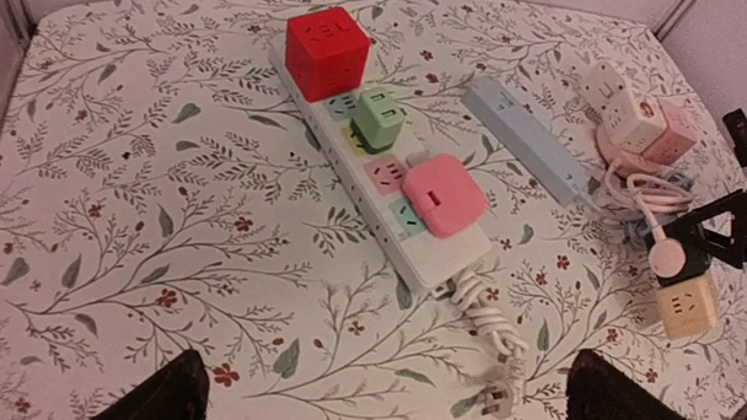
Which is nearer to bumping into the top border of the picture: the dark green socket cube at x=379, y=117 or the beige cube socket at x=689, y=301?
(1) the dark green socket cube (2) the beige cube socket
1
To crop this photo so the dark green socket cube at x=379, y=117 stays in but the light blue power strip is cut off, which side should I trim from, right or left?
(1) left (2) right
2
Cropping away the lower part of the picture bit by bit, which of the light blue power strip or the beige cube socket is the last to remain?
(1) the beige cube socket (2) the light blue power strip
2
Viewing this image upside down (turned, not mirrored), which side of the beige cube socket is the dark green socket cube at x=379, y=117 on, right or left?
(1) left (2) right
2
Where should a text box go to avoid covering the beige cube socket, right or left?
(1) right (2) left
2
Suppose a check flags an error unless the light blue power strip sits right of the gripper from the camera's view. Would the check pass?
(1) yes (2) no
1
